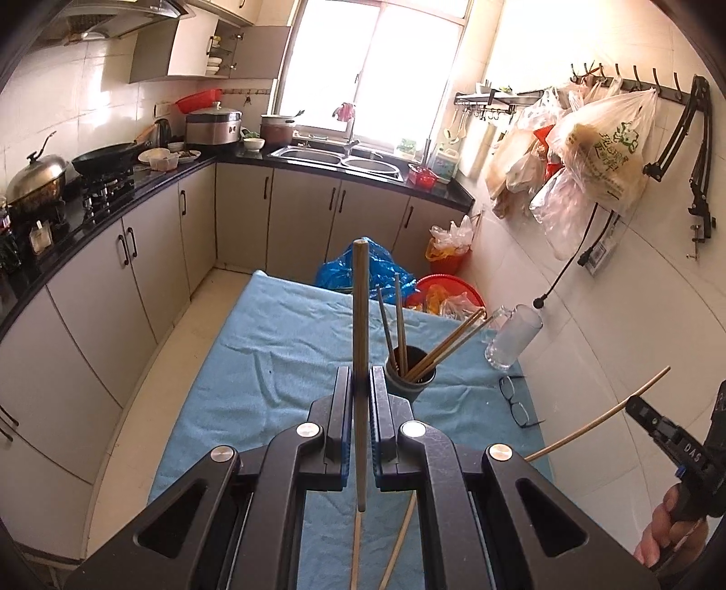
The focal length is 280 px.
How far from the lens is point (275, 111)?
1.571 metres

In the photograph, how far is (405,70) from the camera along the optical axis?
1.390 metres

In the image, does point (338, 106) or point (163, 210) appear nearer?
point (163, 210)

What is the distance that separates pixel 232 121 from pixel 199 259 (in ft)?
2.674

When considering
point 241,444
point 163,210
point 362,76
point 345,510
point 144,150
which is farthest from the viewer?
point 362,76

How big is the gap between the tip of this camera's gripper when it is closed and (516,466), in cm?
8.7

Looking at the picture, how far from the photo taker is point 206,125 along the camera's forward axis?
1.085 metres

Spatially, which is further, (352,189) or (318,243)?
(318,243)

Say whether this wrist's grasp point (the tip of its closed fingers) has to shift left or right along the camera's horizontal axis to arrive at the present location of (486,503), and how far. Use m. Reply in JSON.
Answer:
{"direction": "right", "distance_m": 0.031}

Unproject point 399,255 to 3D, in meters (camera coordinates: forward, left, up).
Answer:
(1.608, -0.224, 0.276)

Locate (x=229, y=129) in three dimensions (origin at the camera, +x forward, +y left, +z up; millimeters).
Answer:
(1179, 717, 945)

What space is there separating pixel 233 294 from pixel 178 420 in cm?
135.7

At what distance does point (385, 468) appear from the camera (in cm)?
6.4

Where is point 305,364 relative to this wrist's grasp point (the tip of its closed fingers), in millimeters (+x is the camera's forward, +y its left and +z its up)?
(367, 103, -78)

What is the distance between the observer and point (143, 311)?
94.2 cm

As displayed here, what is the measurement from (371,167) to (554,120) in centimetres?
110.4

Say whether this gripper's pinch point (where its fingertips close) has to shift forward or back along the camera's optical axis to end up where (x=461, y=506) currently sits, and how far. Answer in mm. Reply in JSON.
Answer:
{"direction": "back", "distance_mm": 86}

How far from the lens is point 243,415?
1.269 feet

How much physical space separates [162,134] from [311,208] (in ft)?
3.476

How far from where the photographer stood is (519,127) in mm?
708

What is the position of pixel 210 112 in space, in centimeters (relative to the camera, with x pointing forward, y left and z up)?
(105.2, 79.2, 99.7)

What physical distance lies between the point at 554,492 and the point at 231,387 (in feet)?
1.539

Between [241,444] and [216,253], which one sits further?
[216,253]

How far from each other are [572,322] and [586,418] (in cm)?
26.6

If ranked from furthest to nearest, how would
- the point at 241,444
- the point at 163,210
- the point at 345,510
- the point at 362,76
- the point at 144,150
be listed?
the point at 362,76
the point at 144,150
the point at 163,210
the point at 241,444
the point at 345,510

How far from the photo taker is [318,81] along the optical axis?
4.788 feet

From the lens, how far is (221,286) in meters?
1.605
